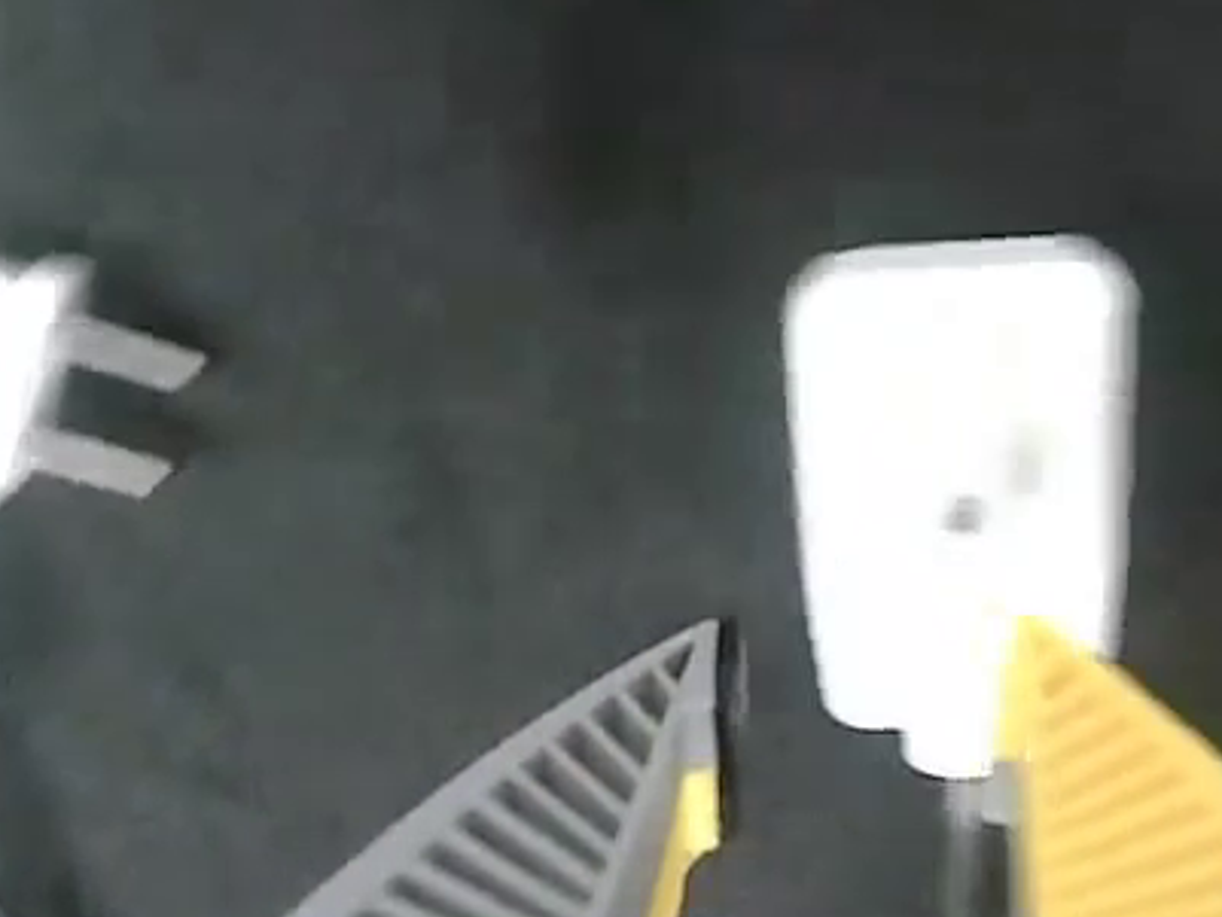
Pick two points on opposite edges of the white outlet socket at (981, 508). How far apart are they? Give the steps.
Actual size ≈ 3.8 cm
Opposite edges: (796, 508), (1126, 508)
Size in pixels = 1126 - 796 = 330 px
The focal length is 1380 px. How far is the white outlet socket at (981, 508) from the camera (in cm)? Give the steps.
Depth = focal length × actual size / size in pixels = 1380 × 3.8 / 330 = 15.9 cm
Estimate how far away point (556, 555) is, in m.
0.17
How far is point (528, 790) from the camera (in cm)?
10.2
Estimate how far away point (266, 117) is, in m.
0.15
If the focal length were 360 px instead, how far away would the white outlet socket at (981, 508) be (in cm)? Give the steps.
Depth = focal length × actual size / size in pixels = 360 × 3.8 / 330 = 4.1 cm
